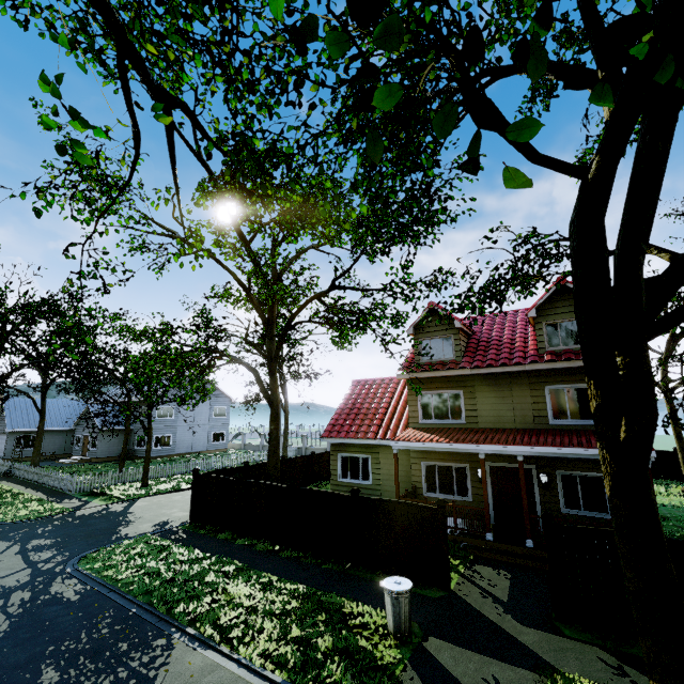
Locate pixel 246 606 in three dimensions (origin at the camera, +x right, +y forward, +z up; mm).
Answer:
(-2406, 8602, -6653)

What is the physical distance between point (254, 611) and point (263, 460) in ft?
92.3

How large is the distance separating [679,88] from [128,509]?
75.8 ft

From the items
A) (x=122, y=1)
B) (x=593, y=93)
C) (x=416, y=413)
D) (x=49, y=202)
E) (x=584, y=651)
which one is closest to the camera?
(x=593, y=93)

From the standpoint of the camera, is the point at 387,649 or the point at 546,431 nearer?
the point at 387,649

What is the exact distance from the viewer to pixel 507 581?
9.38m

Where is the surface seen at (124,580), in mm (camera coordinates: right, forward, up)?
(-6459, 10156, -7094)

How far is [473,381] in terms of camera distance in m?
14.3

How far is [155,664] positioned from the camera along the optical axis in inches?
265

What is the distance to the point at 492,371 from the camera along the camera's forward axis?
13492 millimetres

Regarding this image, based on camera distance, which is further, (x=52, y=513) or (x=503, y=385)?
(x=52, y=513)

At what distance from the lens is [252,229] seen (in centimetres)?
959

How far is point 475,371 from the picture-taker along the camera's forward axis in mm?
13844

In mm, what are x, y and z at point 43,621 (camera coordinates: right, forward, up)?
(-7144, 8180, -6684)

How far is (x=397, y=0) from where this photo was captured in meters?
8.35

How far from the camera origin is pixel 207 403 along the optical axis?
41.4 meters

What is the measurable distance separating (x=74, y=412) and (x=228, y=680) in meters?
46.2

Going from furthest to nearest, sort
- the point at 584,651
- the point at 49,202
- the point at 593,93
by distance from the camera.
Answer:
the point at 49,202
the point at 584,651
the point at 593,93

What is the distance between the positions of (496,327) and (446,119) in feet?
52.7

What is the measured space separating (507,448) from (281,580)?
812 cm

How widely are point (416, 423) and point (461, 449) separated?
322 cm

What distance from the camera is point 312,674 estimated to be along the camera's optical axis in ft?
20.8

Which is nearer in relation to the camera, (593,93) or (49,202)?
(593,93)
